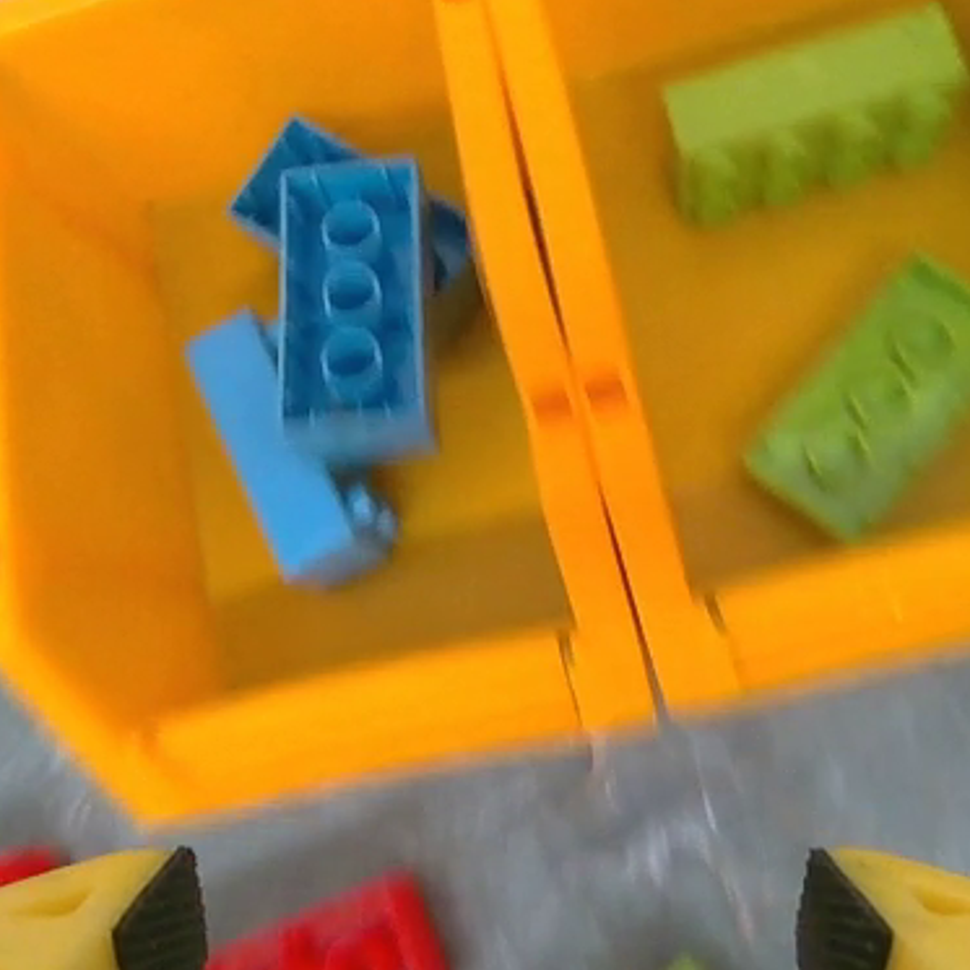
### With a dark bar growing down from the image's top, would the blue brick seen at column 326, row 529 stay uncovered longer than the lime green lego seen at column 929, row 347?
yes

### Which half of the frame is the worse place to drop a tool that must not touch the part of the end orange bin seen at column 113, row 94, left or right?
left

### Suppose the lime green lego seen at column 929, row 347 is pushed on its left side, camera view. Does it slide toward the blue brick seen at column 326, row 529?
no

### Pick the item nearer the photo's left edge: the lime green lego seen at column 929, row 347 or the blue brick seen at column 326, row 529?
the blue brick

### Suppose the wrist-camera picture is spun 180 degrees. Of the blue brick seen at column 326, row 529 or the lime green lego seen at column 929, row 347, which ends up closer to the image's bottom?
the lime green lego

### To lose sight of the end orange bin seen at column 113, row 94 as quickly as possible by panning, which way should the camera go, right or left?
right

